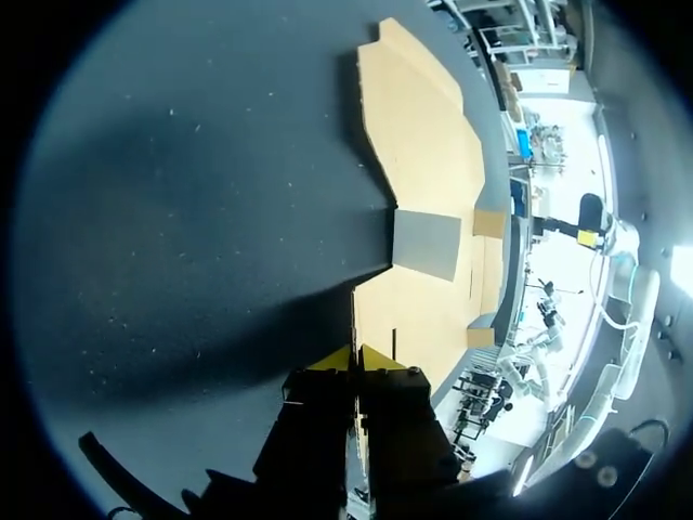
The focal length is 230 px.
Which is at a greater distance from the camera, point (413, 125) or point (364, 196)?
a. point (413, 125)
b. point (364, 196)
a. point (413, 125)
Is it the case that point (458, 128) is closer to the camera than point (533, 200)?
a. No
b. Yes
b. Yes
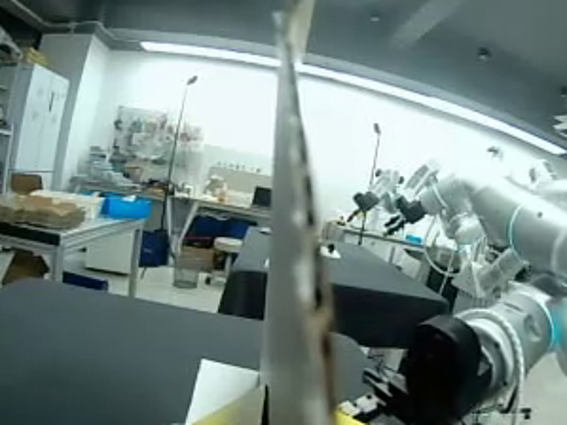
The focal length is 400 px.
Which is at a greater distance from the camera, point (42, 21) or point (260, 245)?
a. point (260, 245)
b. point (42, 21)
b. point (42, 21)
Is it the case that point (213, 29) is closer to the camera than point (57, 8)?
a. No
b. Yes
a. No
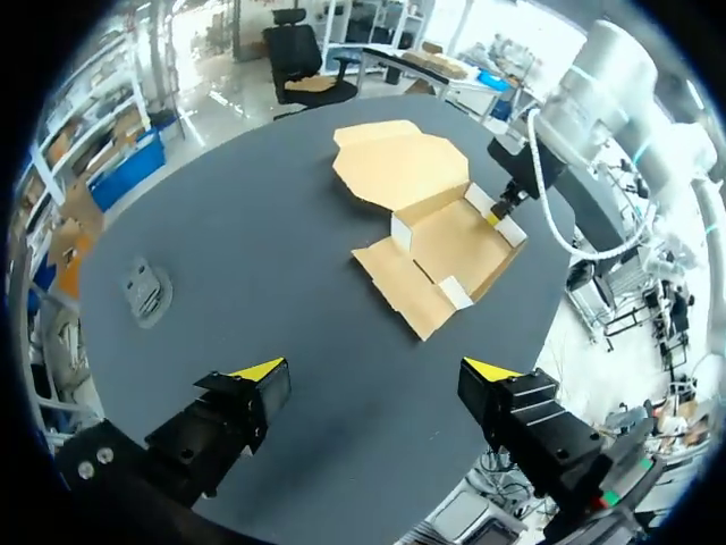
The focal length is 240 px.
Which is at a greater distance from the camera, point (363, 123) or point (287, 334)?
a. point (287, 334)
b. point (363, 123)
b. point (363, 123)
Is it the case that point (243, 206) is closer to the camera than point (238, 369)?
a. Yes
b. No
b. No
